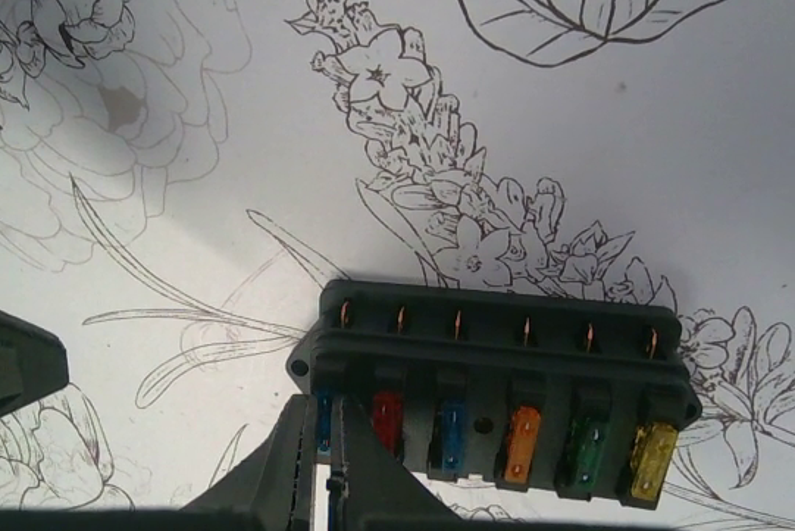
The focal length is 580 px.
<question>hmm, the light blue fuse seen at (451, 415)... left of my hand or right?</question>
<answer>right</answer>
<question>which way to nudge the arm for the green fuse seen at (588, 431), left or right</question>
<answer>right</answer>
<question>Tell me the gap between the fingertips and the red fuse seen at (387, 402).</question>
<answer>2.0 cm</answer>
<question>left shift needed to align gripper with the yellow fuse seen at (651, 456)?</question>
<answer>no</answer>
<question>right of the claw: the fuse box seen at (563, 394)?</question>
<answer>yes</answer>
